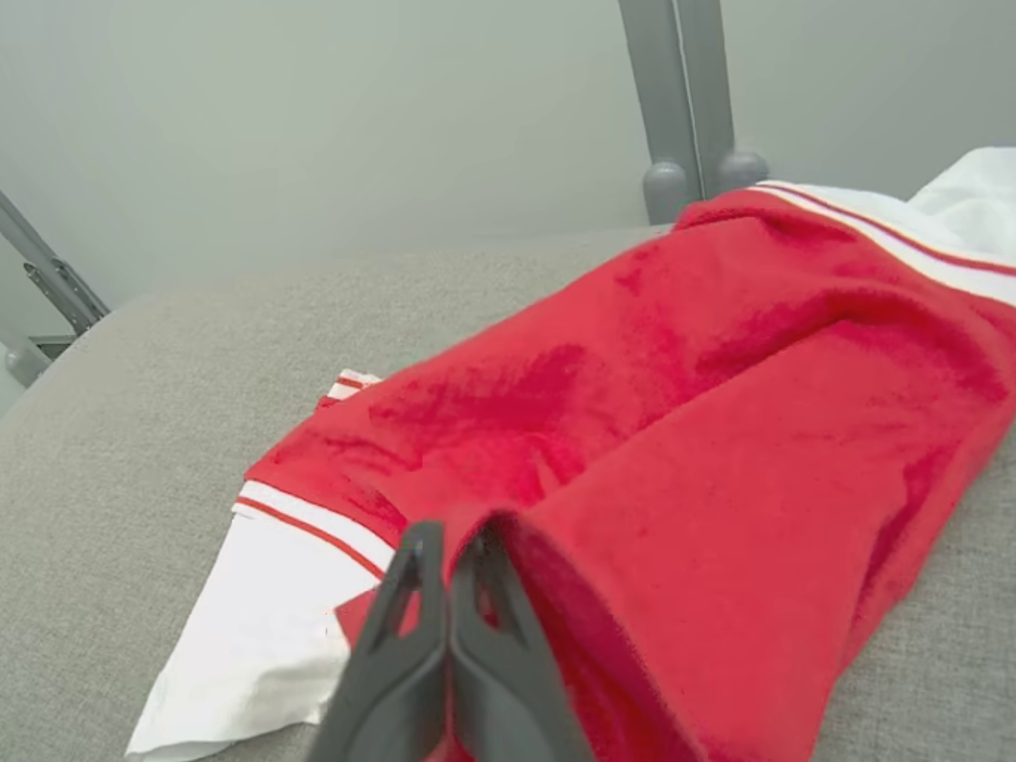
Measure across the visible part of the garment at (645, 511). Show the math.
Physical size ~ 23.0 cm
Endpoints: (317, 412), (907, 590)
Size in pixels = sqrt((907 - 317)**2 + (590 - 412)**2) = 616 px
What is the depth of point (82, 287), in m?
1.220
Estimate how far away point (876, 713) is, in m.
0.193
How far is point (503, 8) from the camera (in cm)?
59.6
